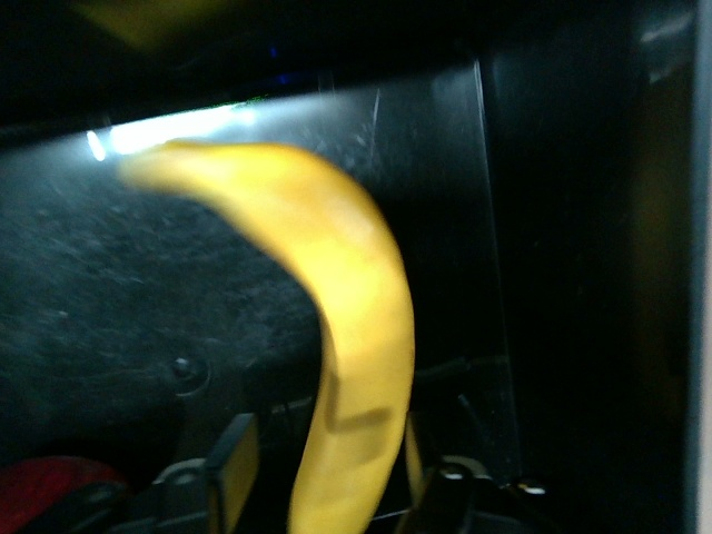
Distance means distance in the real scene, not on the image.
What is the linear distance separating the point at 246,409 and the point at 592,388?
148 millimetres

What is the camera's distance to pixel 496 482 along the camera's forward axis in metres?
0.23

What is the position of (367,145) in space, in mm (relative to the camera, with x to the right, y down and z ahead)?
(3, -52, 176)

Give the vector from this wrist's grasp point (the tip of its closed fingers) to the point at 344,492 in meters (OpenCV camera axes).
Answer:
(0.004, 0.023, 0.002)

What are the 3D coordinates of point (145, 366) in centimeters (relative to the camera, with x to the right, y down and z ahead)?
(-9.6, 4.3, 19.3)

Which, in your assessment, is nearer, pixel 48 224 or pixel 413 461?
pixel 413 461

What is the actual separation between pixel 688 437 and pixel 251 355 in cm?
16.0

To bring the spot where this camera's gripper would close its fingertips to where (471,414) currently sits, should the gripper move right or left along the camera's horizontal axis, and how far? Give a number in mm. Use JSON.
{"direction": "right", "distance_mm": 67}

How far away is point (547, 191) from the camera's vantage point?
0.491ft

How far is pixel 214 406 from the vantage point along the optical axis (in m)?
0.20

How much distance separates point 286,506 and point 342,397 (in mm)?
103

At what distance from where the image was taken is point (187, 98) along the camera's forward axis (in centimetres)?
16.4

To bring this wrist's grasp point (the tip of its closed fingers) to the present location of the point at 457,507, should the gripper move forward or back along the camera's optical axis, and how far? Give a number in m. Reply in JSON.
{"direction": "back", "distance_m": 0.065}

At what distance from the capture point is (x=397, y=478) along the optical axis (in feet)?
0.73

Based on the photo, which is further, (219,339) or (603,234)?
(219,339)

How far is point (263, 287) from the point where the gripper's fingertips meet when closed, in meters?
0.07

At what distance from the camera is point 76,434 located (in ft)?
0.65

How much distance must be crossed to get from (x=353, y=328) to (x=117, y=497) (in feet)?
0.27

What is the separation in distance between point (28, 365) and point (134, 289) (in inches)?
2.35

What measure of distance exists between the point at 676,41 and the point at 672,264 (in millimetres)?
50

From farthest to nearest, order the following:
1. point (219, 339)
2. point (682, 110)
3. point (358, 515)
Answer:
point (219, 339)
point (358, 515)
point (682, 110)

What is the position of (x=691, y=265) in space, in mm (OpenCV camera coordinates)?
(79, -2, 101)

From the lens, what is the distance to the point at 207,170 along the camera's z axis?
0.14 m

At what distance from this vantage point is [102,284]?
18.1 centimetres

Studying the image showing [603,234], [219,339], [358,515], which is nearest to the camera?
[603,234]

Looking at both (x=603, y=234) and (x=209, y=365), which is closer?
(x=603, y=234)

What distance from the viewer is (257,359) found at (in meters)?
0.20
